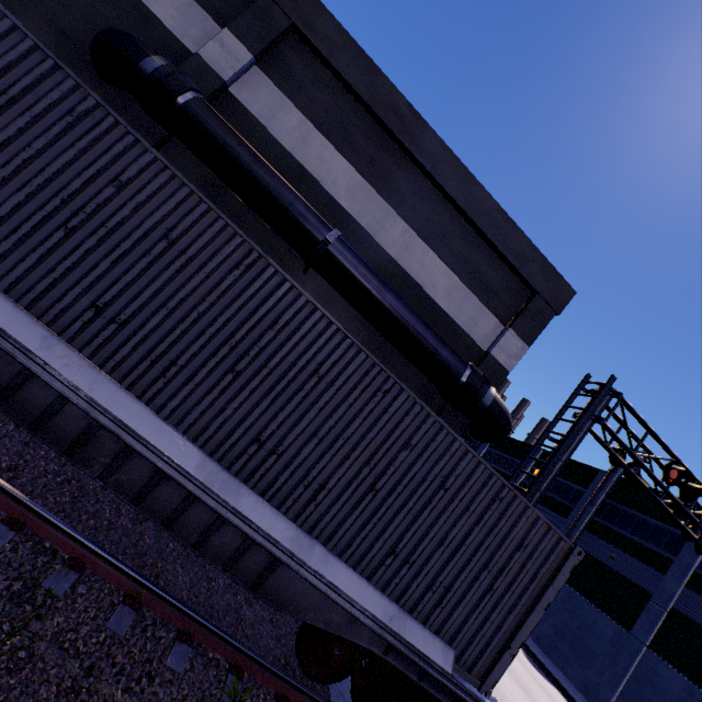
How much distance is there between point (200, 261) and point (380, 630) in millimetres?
5421

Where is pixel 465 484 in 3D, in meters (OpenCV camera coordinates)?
(1.71, 1.99, 5.25)

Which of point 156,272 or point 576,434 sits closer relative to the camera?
point 156,272

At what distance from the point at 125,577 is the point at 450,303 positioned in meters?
9.35

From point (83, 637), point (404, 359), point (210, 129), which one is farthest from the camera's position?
point (404, 359)

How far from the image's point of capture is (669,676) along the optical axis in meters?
20.2

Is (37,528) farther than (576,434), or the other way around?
(576,434)

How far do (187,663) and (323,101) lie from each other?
11812 millimetres

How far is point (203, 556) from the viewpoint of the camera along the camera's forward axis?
4.36 meters

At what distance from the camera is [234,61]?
8.84 metres

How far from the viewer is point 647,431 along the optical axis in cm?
1009

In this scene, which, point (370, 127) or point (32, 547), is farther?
point (370, 127)

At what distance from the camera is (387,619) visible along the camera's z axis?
15.8 ft

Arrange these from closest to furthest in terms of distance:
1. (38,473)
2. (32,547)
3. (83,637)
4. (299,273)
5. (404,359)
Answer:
1. (83,637)
2. (32,547)
3. (38,473)
4. (299,273)
5. (404,359)

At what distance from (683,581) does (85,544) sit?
33.1 m

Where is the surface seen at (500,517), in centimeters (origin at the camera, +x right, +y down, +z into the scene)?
(230, 255, 539)

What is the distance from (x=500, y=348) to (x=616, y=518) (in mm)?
28178

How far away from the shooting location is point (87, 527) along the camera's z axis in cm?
452

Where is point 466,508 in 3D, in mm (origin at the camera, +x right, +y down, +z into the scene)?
(1735, 2360, 5262)

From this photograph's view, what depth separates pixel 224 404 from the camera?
4.51 m

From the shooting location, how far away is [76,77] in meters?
4.11

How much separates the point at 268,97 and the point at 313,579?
10.9m

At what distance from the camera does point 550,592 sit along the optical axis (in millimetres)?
5523
